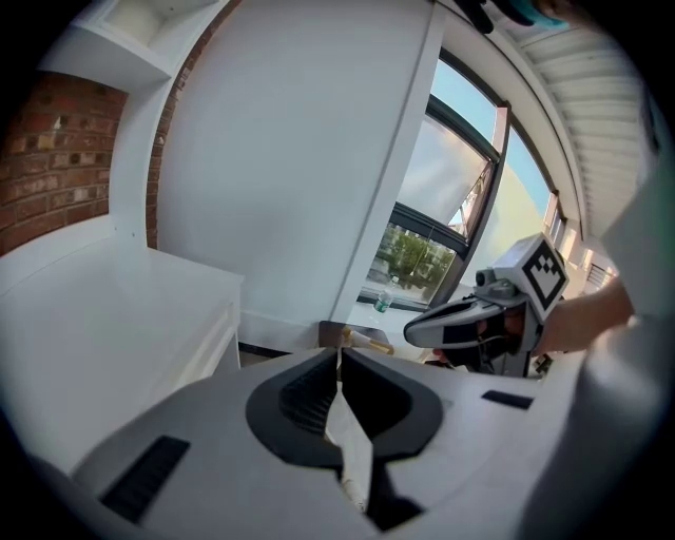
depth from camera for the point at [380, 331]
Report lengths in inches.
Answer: Its depth is about 34.5 in.
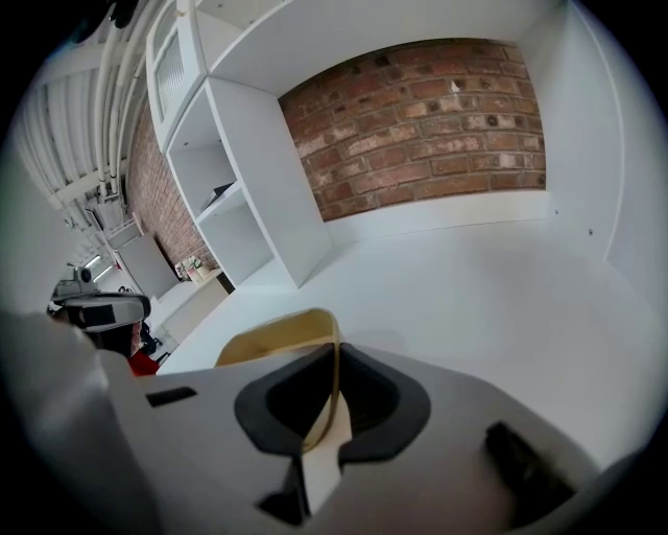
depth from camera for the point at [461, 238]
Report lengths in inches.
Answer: Its depth is about 12.2 in.
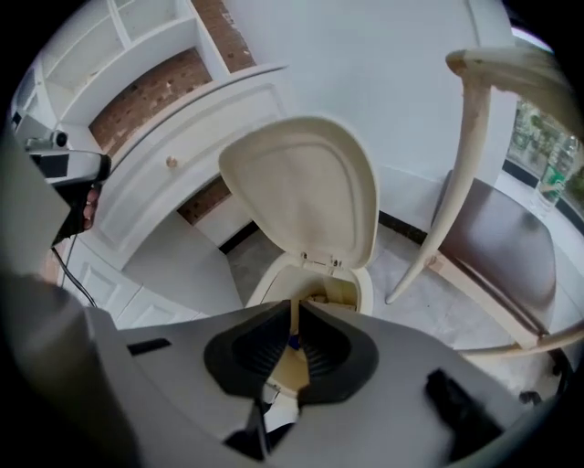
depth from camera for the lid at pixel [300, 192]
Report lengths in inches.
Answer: Its depth is about 5.7 in.
